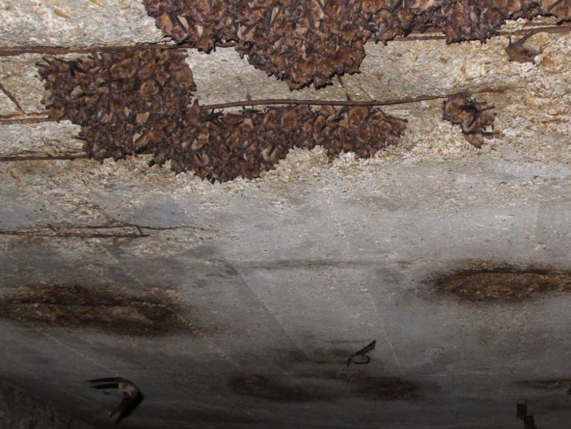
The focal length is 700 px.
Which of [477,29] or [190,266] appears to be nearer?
[477,29]

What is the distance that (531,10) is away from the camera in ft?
5.91

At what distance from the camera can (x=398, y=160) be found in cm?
268

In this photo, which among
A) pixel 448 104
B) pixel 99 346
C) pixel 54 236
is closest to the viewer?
pixel 448 104

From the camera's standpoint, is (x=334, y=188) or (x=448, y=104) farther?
(x=334, y=188)

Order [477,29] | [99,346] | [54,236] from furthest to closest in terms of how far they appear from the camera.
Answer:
[99,346]
[54,236]
[477,29]

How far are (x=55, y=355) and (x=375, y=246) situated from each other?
2963 mm

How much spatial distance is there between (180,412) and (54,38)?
5.16 metres

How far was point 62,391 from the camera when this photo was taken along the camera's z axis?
6.29m

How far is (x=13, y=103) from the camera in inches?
103

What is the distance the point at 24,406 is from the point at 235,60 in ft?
16.7

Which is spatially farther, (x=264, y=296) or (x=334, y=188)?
(x=264, y=296)

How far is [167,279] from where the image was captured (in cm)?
388

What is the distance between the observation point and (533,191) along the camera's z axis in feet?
9.13

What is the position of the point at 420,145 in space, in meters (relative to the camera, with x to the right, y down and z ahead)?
(0.51, -0.26, 2.59)

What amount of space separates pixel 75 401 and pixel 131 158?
172 inches

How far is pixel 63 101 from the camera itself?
8.00 feet

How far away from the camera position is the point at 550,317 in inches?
155

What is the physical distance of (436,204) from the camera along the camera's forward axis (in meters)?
2.96

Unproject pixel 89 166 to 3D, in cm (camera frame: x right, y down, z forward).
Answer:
(-78, -20, 296)

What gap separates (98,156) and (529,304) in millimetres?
2435

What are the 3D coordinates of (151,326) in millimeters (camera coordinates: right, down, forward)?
(-823, 693, 4567)

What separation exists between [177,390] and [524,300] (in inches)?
131
